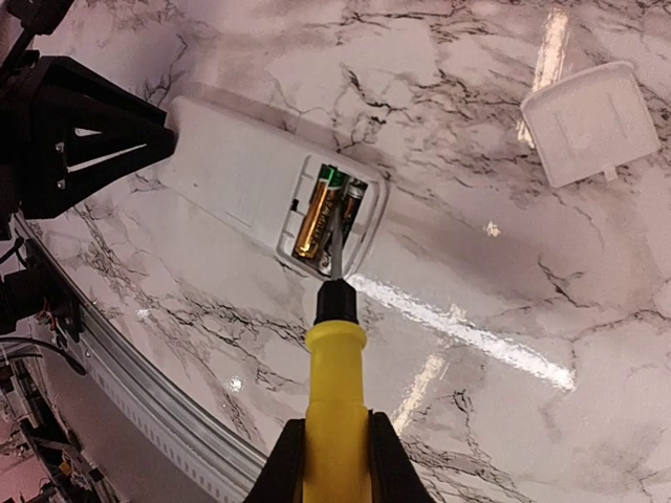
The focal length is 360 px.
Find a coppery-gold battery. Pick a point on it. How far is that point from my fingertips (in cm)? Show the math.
Where the fingertips would meet: at (335, 429), depth ≈ 9.4 cm
Coppery-gold battery: at (329, 183), depth ≈ 14.5 cm
Ahead = object depth - fingertip depth = 14.5 - 9.4 = 5.1 cm
Right of the fingertips ≈ -0.1 cm
Down from the fingertips ≈ -7.7 cm
Distance = √(ahead² + right² + down²) = √(5.1² + (-0.1)² + (-7.7)²) = 9.2 cm
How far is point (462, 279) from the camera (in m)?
0.141
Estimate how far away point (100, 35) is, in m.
0.238
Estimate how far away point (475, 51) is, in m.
0.118
